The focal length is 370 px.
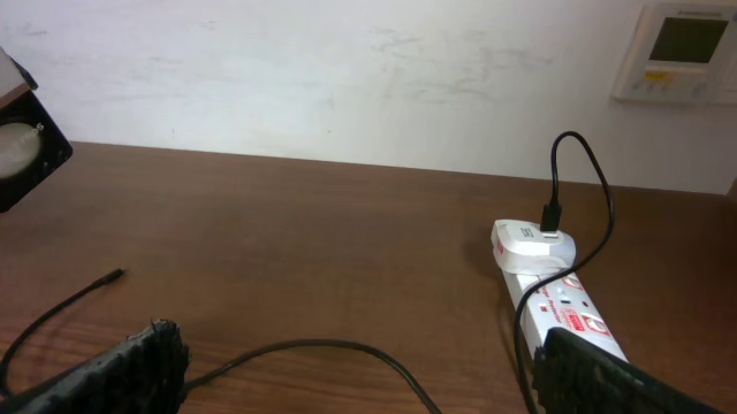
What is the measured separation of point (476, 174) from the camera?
0.622 m

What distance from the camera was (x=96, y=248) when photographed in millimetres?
393

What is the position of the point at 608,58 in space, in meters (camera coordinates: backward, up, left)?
(-0.522, 0.208, -0.343)

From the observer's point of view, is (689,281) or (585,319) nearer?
(585,319)

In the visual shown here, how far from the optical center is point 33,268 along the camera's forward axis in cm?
36.1

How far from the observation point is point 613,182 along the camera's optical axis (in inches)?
24.03

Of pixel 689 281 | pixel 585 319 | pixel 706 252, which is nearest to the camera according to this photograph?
pixel 585 319

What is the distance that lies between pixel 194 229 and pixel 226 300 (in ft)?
0.445

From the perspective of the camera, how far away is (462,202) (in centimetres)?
52.9

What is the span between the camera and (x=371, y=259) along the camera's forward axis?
1.327 feet

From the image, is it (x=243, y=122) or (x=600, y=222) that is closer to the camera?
(x=600, y=222)

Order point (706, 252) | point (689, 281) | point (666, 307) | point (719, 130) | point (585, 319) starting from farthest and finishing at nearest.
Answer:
point (719, 130), point (706, 252), point (689, 281), point (666, 307), point (585, 319)

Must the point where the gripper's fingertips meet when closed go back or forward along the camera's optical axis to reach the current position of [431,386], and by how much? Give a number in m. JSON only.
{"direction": "forward", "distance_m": 0.180}

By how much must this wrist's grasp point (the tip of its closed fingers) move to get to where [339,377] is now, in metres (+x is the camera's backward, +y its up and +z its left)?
(-0.182, -0.093, 0.019)

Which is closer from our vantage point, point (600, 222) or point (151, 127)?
point (600, 222)

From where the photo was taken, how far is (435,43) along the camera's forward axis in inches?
20.90

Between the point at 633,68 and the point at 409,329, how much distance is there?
0.485 metres

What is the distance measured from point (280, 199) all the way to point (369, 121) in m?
0.194

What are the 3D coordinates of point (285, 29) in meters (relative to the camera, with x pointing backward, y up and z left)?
(-0.538, 0.255, 0.116)

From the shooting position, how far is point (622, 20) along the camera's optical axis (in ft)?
1.635

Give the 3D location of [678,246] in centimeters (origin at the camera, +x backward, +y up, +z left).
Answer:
(-46.2, -5.1, -39.2)

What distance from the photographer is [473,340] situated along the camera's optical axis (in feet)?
1.033

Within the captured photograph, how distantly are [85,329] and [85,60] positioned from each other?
480 mm

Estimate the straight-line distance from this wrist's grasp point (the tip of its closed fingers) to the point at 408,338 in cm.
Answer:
23.5

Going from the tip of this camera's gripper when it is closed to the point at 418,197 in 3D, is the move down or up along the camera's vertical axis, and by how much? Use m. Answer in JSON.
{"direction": "up", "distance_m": 0.047}

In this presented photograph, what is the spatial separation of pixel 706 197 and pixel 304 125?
658 millimetres

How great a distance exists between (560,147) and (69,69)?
790 millimetres
